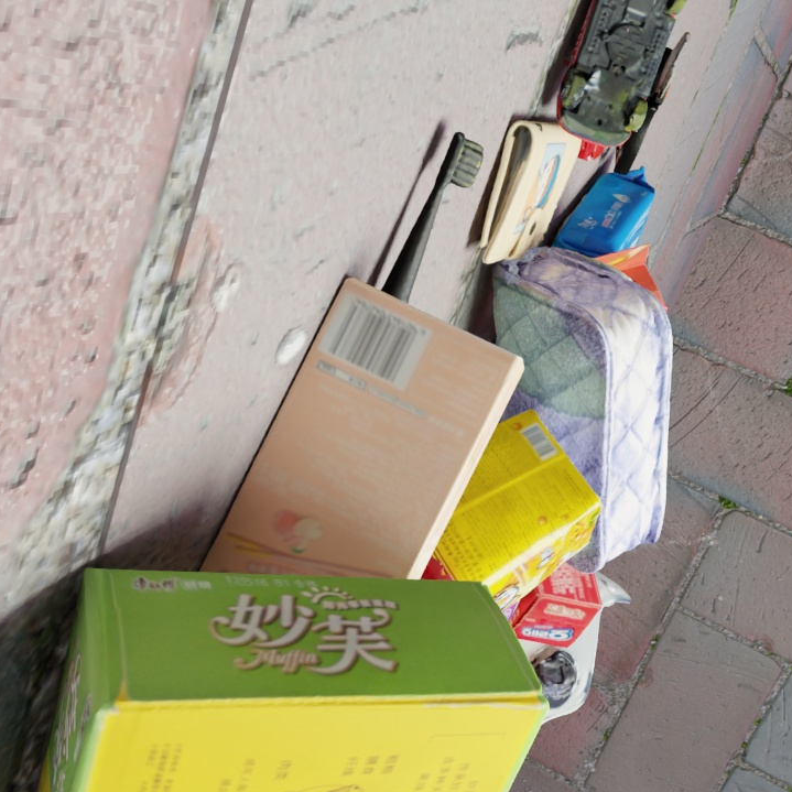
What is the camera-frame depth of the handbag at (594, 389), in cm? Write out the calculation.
Opposite edges: (553, 247), (596, 572)
Physical size across the view ≈ 21.7 cm
Size in pixels = √((596 − 553)² + (572 − 247)²) = 328 px
Focal length ≈ 1010 px
Distance = focal length × physical size ÷ size in pixels = 1010 × 21.7 ÷ 328 = 66.8 cm
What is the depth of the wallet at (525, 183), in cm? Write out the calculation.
Opposite edges: (549, 122), (508, 259)
Physical size across the view ≈ 8.7 cm
Size in pixels = √((549 − 508)² + (259 − 122)²) = 143 px
Distance = focal length × physical size ÷ size in pixels = 1010 × 8.7 ÷ 143 = 61.4 cm
